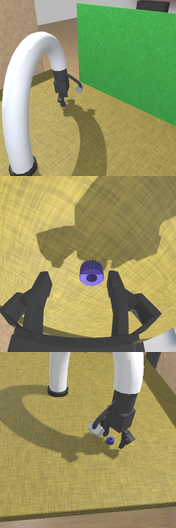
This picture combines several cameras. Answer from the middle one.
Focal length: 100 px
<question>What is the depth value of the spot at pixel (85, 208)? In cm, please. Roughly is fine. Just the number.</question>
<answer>8</answer>
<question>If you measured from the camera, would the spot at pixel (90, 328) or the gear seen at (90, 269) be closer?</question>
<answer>gear seen at (90, 269)</answer>
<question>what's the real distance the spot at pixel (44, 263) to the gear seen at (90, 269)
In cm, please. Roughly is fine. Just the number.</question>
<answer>6</answer>
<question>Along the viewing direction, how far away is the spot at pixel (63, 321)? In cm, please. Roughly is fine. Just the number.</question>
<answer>23</answer>
